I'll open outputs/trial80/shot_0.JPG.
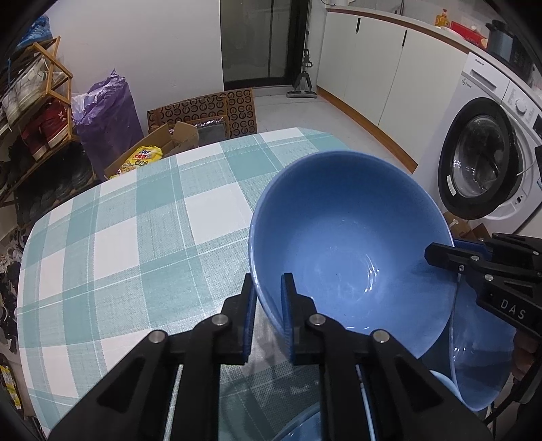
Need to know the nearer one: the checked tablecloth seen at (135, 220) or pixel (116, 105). checked tablecloth seen at (135, 220)
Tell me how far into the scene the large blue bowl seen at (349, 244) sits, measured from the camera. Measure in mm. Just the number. 200
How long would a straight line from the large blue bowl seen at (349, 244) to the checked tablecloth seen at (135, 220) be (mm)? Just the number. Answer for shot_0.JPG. 266
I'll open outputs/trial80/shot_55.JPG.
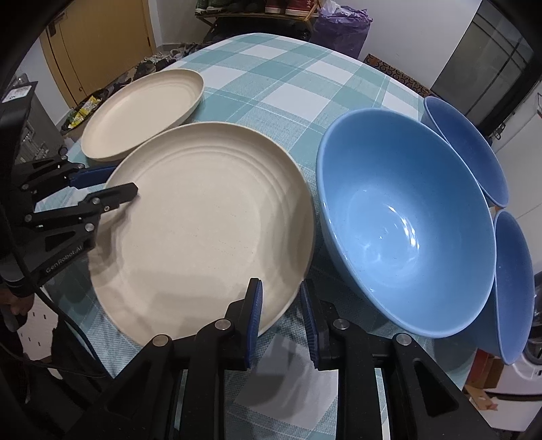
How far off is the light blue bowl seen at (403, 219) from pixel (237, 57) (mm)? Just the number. 403
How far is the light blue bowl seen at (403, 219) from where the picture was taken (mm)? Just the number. 181
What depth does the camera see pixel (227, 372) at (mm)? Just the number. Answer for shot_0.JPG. 155
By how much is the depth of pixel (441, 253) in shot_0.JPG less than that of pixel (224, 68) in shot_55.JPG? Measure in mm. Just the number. 146
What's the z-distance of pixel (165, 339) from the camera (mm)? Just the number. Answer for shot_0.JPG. 63
